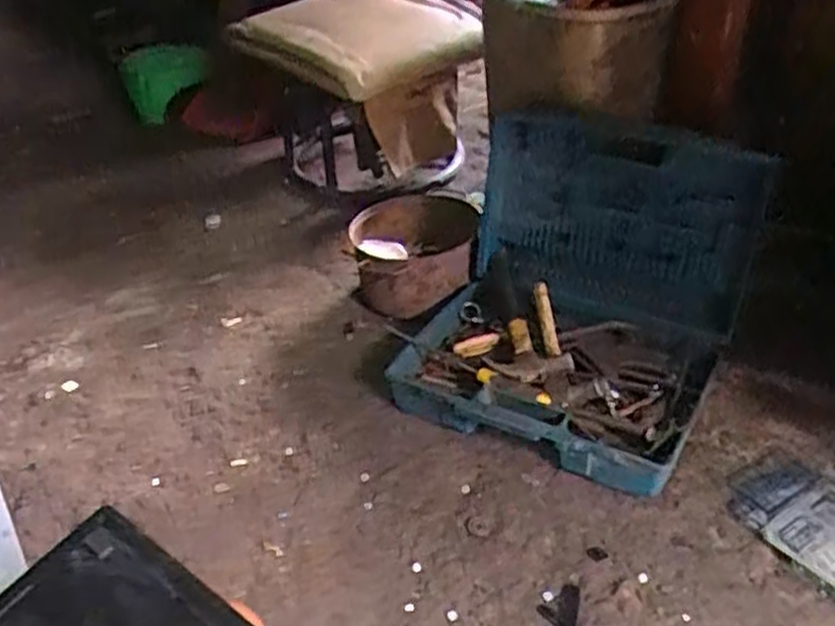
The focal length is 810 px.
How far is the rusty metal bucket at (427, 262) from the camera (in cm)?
144.5
